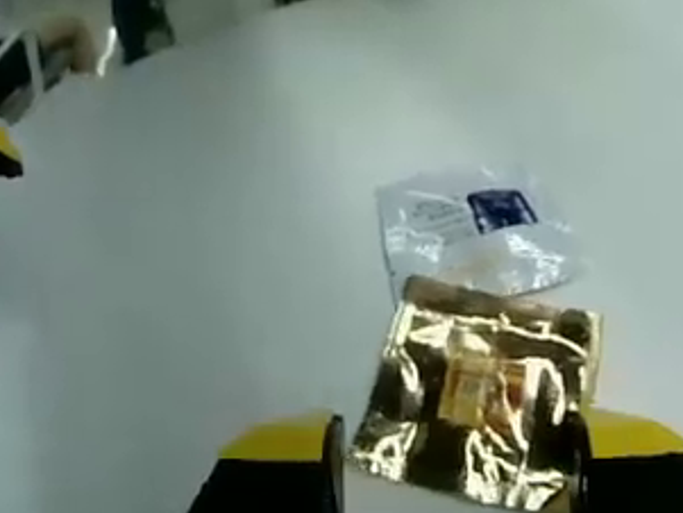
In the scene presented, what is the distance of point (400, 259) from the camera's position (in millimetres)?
166

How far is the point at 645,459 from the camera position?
66 millimetres

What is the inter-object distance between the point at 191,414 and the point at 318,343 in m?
0.05

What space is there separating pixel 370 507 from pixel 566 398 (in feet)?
0.20

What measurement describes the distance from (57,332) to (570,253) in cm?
20.6

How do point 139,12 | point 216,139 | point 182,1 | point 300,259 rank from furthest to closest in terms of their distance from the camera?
point 139,12
point 182,1
point 216,139
point 300,259

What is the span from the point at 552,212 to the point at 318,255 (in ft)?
0.29

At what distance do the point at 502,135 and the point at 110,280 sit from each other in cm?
18.2

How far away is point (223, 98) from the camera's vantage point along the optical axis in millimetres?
260

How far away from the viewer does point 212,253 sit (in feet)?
0.61

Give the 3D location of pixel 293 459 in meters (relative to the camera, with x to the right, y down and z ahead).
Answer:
(-0.011, 0.040, 0.090)

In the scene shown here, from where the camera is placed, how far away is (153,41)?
1953 millimetres

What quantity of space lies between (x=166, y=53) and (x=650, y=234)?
33.6 cm

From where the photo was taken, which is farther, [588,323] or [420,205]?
[420,205]

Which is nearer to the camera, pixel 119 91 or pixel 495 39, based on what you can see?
pixel 495 39

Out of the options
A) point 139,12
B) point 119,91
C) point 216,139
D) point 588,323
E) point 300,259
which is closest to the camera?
point 588,323

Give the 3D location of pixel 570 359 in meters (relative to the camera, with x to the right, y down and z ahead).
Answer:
(0.066, 0.032, 0.128)

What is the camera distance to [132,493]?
0.433ft

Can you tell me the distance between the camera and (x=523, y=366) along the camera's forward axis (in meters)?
0.13

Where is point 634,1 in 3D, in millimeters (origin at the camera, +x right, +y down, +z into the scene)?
(206, -188, 267)

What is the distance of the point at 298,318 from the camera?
0.16m

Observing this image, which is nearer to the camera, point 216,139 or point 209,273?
point 209,273

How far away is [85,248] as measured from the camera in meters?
0.21
